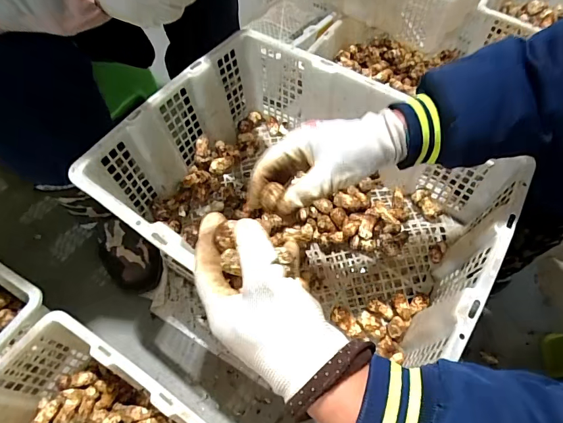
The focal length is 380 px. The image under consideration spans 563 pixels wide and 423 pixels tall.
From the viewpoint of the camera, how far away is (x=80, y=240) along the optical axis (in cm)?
88.1

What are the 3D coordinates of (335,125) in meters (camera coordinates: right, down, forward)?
(0.054, -0.086, 0.376)

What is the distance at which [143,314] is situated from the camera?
79.1 centimetres

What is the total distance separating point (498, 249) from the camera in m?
0.409

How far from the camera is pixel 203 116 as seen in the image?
628mm

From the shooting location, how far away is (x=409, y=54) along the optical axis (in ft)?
3.728

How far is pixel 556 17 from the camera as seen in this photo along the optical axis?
920 mm

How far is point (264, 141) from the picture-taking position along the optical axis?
0.700 m

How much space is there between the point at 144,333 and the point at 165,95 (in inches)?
18.60

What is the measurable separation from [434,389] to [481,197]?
43.7cm

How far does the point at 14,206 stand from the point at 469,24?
129.9 cm

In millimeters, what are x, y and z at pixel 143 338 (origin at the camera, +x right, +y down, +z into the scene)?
(-269, 248, 769)

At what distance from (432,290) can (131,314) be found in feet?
1.917

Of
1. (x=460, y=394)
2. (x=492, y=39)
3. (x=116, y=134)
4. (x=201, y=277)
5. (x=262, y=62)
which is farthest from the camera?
(x=492, y=39)

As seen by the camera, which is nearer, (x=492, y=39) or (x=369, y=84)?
(x=369, y=84)

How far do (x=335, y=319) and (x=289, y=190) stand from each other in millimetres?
229

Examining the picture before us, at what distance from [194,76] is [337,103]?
0.727 feet

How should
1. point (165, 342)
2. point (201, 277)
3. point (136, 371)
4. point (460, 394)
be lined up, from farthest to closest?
point (165, 342)
point (136, 371)
point (201, 277)
point (460, 394)

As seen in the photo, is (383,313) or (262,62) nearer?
(383,313)

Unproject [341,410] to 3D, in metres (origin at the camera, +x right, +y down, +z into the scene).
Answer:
(0.034, 0.112, 0.212)

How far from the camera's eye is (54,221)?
2.952ft

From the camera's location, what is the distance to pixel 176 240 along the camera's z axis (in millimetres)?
432

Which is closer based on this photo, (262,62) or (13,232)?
(262,62)
